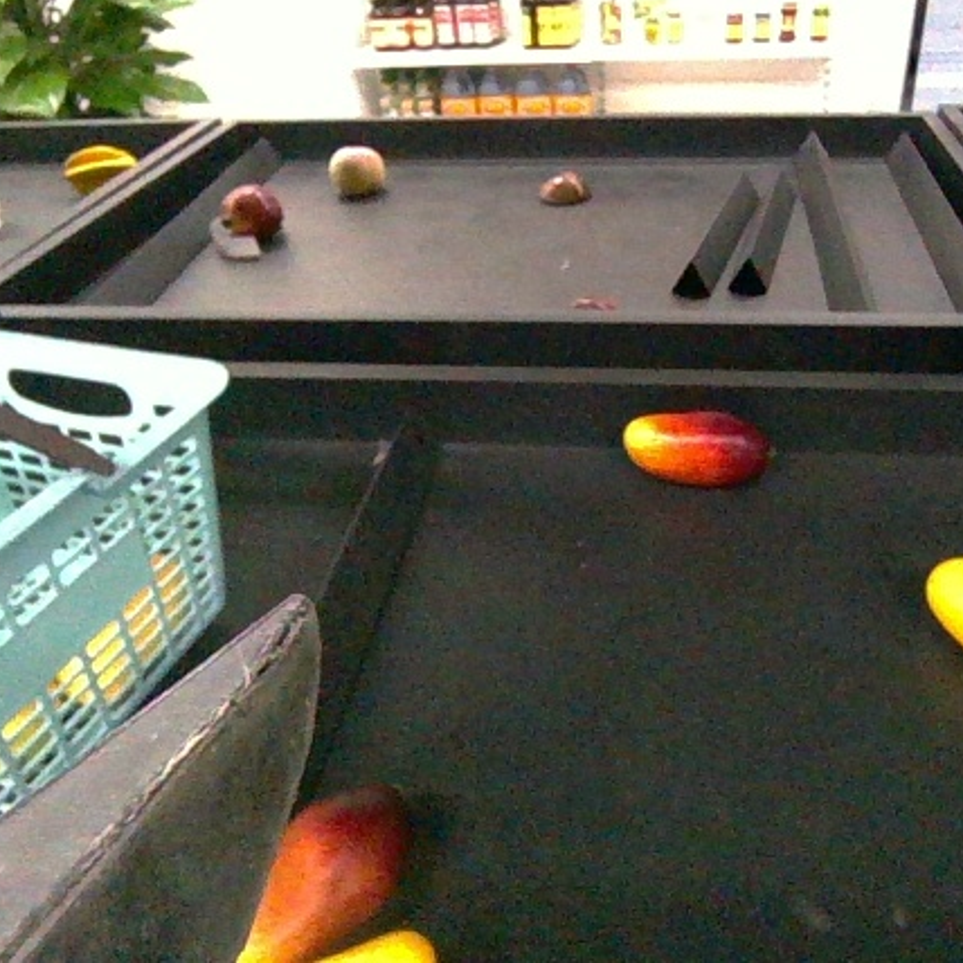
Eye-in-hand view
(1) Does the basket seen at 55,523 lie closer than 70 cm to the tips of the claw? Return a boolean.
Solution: True
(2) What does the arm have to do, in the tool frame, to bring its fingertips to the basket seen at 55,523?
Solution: 28.5 cm to the left; 18.9 cm down; 28.2 cm forward
